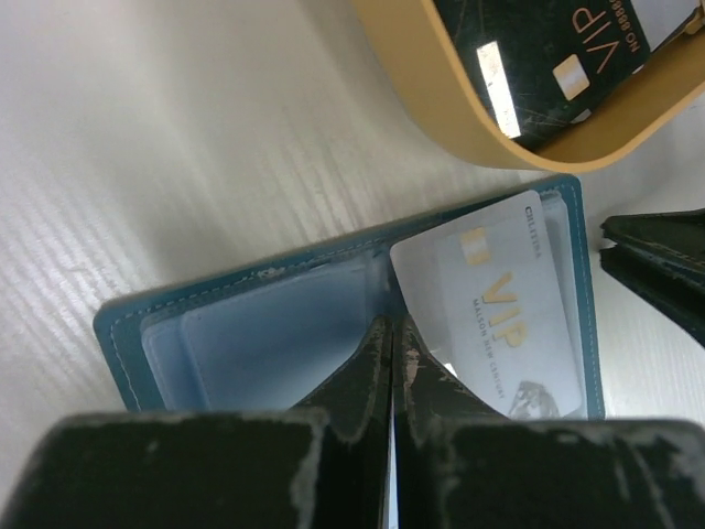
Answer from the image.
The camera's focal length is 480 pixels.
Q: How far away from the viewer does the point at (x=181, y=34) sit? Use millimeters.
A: 123
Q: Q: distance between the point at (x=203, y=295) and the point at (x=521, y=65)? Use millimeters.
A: 111
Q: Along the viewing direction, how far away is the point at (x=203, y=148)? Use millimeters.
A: 129
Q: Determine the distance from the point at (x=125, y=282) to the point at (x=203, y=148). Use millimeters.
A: 40
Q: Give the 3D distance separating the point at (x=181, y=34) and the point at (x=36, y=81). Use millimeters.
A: 34
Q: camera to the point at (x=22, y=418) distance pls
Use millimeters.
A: 128
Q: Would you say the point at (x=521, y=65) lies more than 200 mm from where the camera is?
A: Nope.
